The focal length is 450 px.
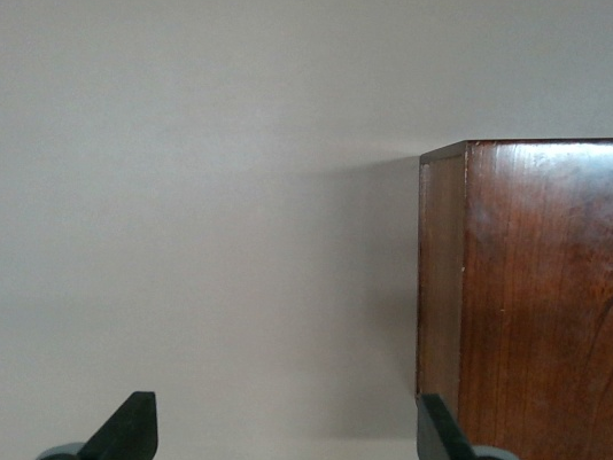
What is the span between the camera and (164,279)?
2.076ft

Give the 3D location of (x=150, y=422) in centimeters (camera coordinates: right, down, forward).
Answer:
(-5.2, 6.4, 14.5)

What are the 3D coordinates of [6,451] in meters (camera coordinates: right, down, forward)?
(-0.462, 0.341, 0.674)

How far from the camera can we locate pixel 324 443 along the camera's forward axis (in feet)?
2.106

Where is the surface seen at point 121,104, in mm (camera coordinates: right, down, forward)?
(-251, -169, 613)

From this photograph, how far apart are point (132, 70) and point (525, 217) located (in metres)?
0.520

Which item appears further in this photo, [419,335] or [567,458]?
[419,335]

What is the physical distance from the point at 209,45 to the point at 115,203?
0.251 metres

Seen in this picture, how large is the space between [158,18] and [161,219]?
26.5 cm

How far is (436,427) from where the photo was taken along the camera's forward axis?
12.3 centimetres

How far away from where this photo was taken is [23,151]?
0.627 m

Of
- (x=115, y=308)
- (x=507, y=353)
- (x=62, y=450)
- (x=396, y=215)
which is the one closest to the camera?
(x=62, y=450)

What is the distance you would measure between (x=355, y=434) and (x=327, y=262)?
259 mm

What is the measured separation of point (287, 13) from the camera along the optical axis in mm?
587

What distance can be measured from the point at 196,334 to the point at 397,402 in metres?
0.306

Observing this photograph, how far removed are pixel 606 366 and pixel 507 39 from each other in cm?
41.1

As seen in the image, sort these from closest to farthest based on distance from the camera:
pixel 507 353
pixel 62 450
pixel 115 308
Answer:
pixel 62 450 → pixel 507 353 → pixel 115 308

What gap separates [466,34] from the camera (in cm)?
57.6

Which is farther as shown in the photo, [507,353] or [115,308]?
[115,308]

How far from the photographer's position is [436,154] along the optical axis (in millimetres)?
498

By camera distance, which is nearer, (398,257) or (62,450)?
(62,450)

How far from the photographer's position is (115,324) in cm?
64.4

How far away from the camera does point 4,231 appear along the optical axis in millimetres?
640
